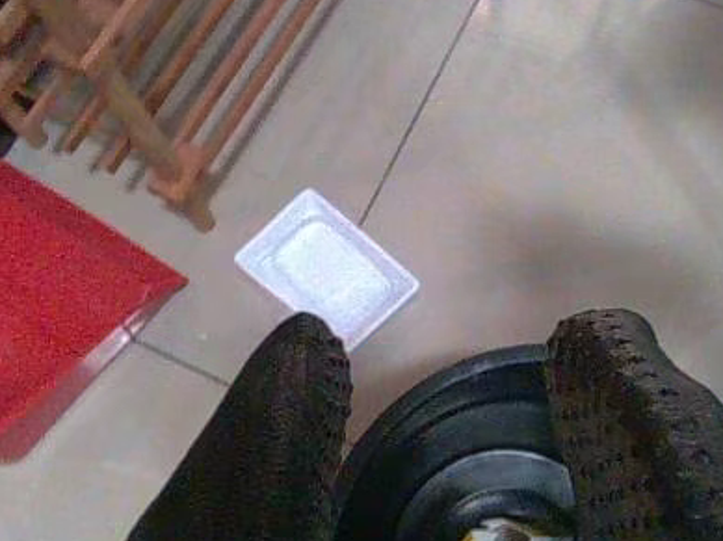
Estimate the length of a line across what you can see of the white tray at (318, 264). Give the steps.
True span ≈ 14.7 cm
Edge pixels: (268, 222), (385, 322)
Apparent span = √((385 - 268)² + (322 - 222)²) = 154 px
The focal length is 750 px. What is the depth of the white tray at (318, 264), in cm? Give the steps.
Distance = focal length × true span / apparent span = 750 × 14.7 / 154 = 71.6 cm
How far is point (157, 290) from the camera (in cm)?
66.6
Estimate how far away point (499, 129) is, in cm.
72.3
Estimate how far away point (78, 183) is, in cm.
72.2
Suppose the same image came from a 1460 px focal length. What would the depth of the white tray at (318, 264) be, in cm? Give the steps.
Distance = focal length × true span / apparent span = 1460 × 14.7 / 154 = 139.4 cm
